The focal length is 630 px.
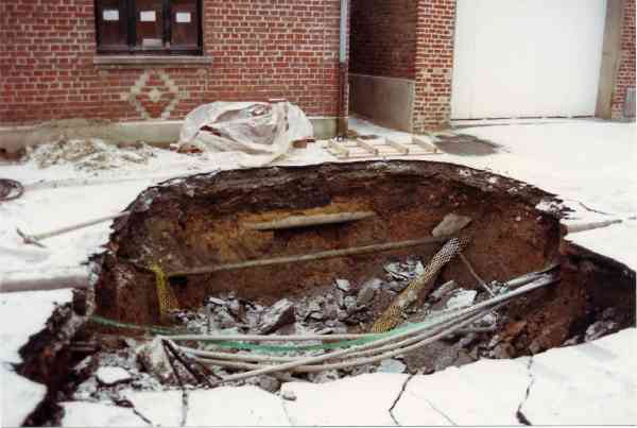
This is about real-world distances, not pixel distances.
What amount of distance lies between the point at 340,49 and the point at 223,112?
2241 millimetres

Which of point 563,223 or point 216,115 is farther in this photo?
point 216,115

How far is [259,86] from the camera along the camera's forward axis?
9.42 m

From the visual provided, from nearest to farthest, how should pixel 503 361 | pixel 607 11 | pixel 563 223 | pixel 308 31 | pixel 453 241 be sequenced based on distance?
pixel 503 361 < pixel 563 223 < pixel 453 241 < pixel 308 31 < pixel 607 11

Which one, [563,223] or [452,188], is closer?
[563,223]

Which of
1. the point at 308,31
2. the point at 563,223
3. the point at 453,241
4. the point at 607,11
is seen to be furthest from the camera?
the point at 607,11

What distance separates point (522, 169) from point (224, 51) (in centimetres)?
448

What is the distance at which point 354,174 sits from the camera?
25.9ft

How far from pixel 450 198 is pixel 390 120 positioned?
3.77 m

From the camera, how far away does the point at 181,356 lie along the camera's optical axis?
4.16 m

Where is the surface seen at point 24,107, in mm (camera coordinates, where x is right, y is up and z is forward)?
(-3886, 1405, 8336)

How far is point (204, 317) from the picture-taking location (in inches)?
269

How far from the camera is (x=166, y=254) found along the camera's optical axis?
22.1 feet

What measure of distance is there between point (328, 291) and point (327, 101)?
11.4ft

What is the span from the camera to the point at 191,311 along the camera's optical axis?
22.6 feet

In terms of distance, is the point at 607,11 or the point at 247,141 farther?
the point at 607,11

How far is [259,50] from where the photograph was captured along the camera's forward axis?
929 centimetres

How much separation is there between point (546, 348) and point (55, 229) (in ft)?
14.3

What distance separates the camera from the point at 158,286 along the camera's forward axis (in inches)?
254

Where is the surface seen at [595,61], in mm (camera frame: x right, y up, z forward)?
(5380, 2974, 12250)

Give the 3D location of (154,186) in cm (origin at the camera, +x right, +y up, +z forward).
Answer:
(-181, 30, 693)

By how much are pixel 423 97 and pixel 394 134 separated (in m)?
0.79

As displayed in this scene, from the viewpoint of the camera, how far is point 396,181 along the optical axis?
799 centimetres
